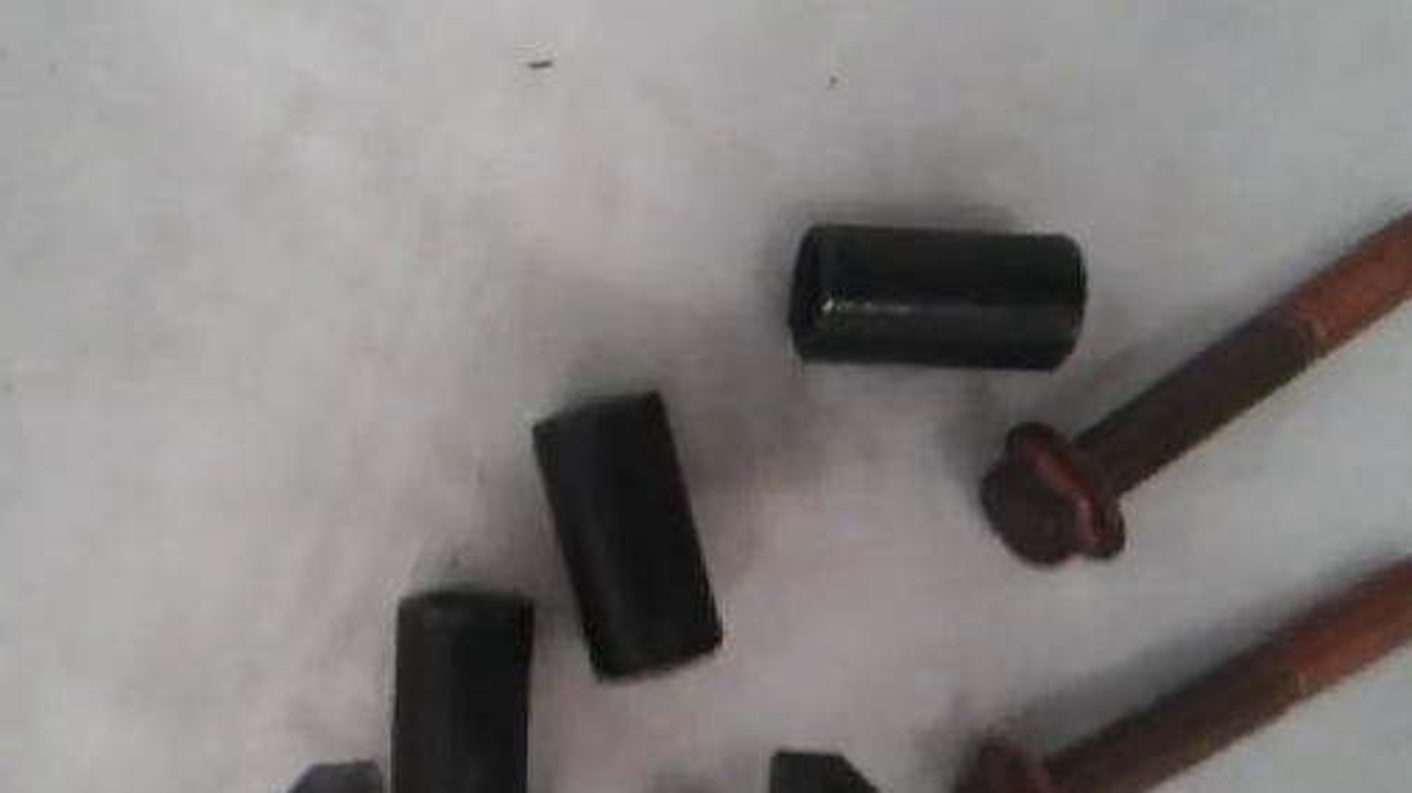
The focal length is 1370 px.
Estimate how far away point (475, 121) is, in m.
0.184
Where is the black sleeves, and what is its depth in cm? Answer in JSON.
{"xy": [629, 537], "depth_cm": 17.3}
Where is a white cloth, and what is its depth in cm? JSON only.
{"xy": [87, 283], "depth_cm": 17.9}
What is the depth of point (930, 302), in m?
0.176
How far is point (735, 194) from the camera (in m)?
0.188
